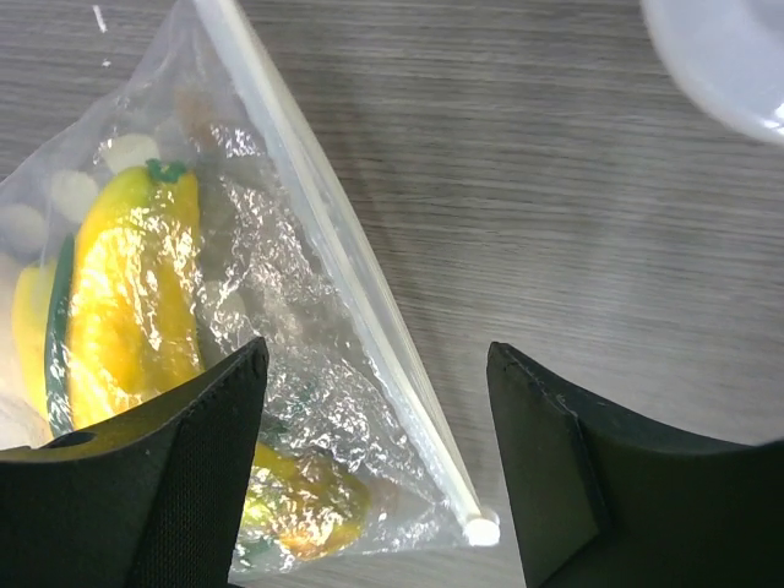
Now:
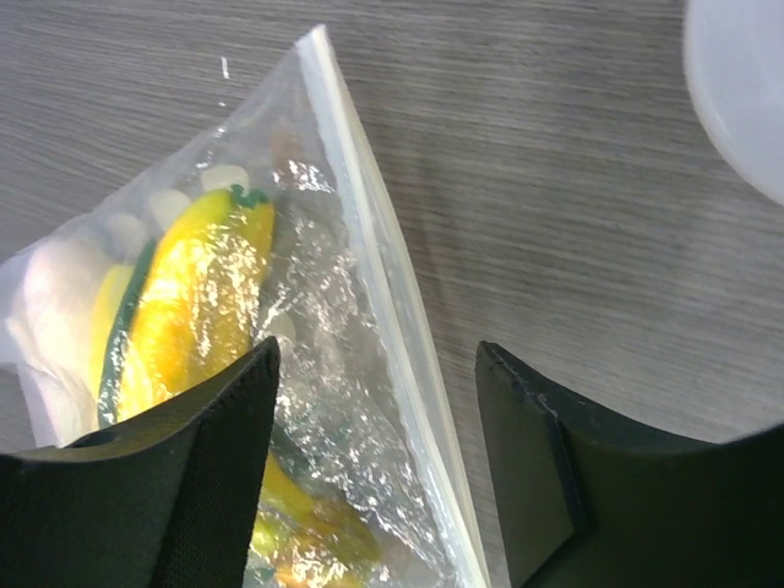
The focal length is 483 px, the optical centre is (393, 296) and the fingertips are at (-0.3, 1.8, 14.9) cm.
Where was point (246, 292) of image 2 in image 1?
[191, 275]
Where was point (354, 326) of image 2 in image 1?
[311, 290]
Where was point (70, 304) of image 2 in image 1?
out of view
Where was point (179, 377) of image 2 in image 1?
[136, 377]
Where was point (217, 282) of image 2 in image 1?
[155, 270]
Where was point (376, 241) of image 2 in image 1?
[321, 201]
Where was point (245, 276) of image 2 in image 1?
[186, 259]
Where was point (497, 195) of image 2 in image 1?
[433, 133]
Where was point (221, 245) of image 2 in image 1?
[151, 230]
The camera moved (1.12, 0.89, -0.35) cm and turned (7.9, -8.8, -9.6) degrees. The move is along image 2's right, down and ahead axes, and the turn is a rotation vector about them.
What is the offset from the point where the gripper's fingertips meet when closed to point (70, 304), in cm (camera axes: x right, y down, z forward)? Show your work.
Match in image 1: out of view, so can't triangulate
Estimated depth ≈ 24.2 cm
Right of the camera ≈ -16.4 cm
Down from the camera ≈ 0.4 cm
From the fingertips = (right, down, depth) − fingertips = (-16.4, 0.4, 24.2) − (-0.3, 1.8, 14.9) = (-16.1, -1.4, 9.3) cm
Between the fingers? no
